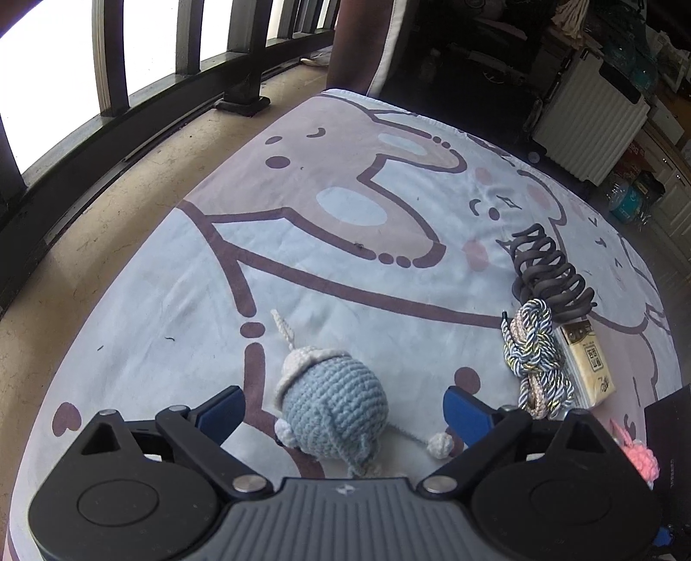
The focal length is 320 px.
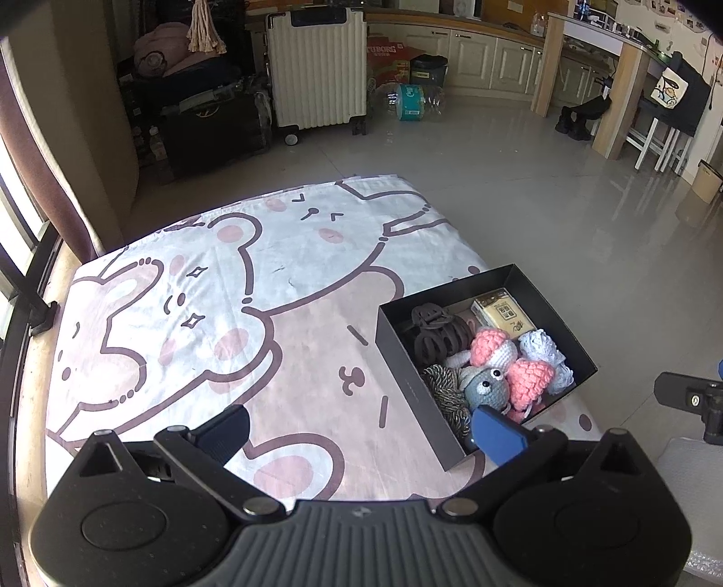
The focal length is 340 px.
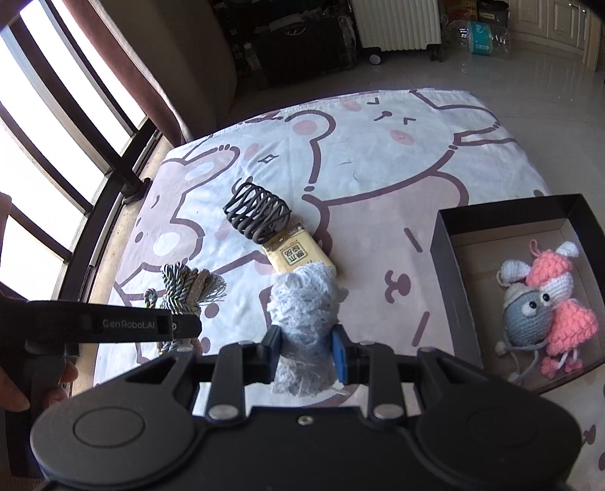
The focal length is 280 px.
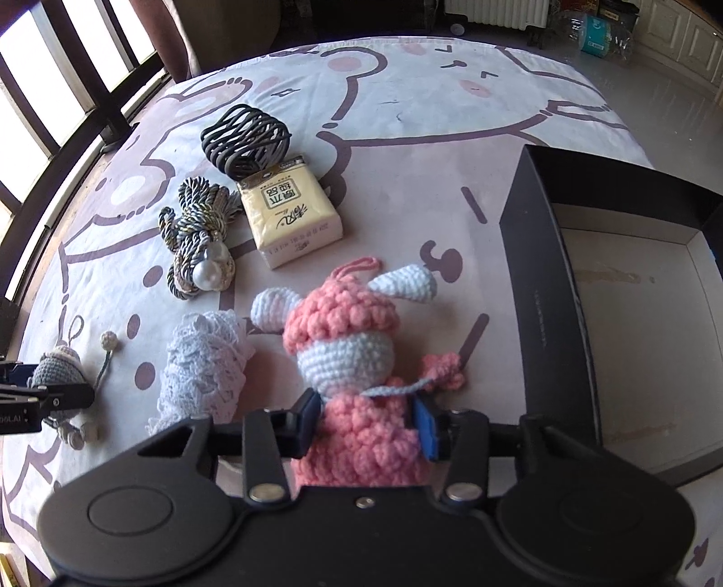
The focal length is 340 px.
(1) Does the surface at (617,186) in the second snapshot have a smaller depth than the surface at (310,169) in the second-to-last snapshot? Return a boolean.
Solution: false
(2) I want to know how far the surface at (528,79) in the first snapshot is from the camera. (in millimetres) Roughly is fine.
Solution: ~766 millimeters
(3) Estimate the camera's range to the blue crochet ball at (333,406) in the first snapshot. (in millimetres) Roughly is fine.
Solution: ~132 millimeters
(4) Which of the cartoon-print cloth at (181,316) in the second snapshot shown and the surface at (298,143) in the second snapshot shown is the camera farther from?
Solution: the surface at (298,143) in the second snapshot shown
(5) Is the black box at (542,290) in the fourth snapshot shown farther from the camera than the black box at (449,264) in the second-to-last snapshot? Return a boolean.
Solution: false
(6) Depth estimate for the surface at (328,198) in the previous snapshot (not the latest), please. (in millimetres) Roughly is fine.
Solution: ~369 millimeters
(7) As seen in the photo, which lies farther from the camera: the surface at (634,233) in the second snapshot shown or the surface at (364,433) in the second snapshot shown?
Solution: the surface at (634,233) in the second snapshot shown
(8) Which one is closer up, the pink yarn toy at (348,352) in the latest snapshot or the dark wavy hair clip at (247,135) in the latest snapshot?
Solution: the pink yarn toy
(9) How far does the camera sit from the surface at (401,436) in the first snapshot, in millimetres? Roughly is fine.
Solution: ~178 millimeters
